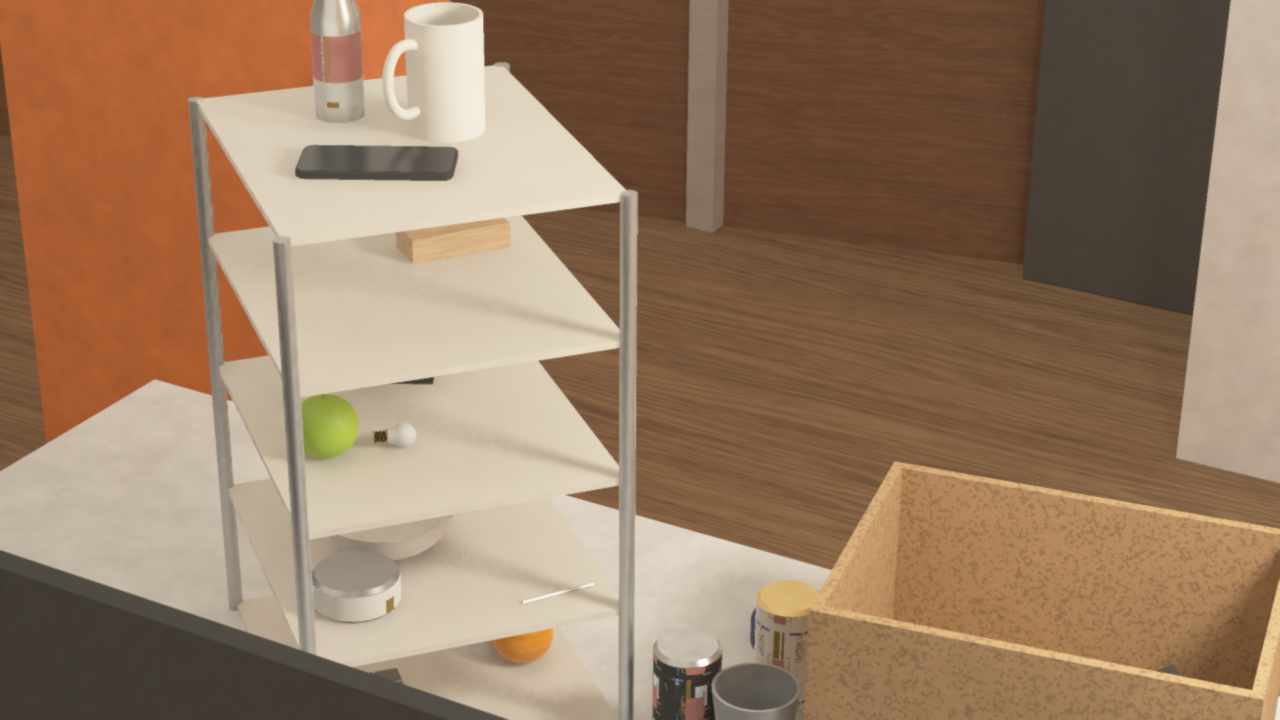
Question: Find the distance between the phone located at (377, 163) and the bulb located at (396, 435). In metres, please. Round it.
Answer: Going straight from the phone located at (377, 163) to the bulb located at (396, 435) covers 0.3 metres.

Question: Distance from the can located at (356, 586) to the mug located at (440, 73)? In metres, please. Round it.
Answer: A string stretched from the mug located at (440, 73) to the can located at (356, 586) would measure 0.5 metres.

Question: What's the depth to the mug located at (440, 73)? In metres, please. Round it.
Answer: Along the camera's viewing axis, the mug located at (440, 73) is 2.2 metres out.

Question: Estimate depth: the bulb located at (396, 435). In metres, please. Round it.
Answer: The bulb located at (396, 435) appears at a camera distance of 2.2 metres.

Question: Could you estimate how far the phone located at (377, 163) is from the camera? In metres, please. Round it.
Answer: Measured from the camera, the phone located at (377, 163) is 2.1 metres away.

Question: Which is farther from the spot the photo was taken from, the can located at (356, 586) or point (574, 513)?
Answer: Between the can located at (356, 586) and point (574, 513), the more distant from the lens is point (574, 513).

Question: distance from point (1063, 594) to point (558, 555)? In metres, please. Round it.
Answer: Straight-line distance, point (1063, 594) to point (558, 555): 0.5 metres.

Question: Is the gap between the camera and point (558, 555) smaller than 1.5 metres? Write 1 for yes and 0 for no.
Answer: 0

